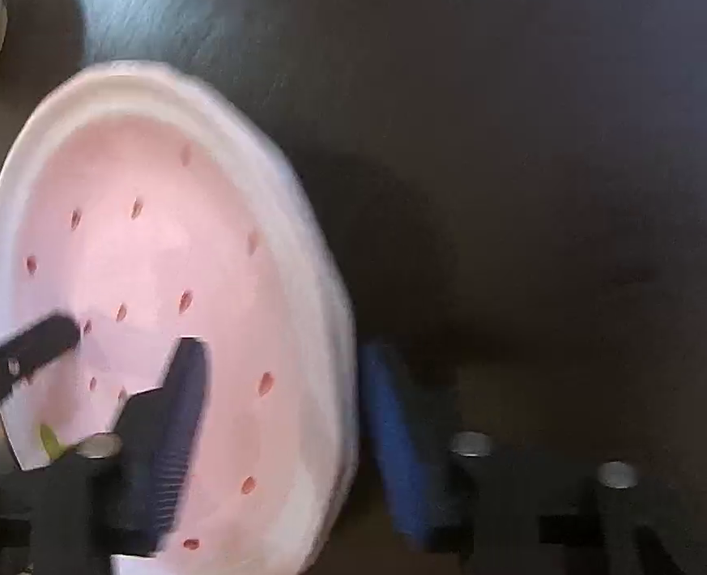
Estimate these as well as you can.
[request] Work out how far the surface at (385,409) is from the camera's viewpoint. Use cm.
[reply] 10
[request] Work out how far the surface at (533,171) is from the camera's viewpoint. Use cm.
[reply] 12
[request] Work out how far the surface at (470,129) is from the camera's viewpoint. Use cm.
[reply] 12
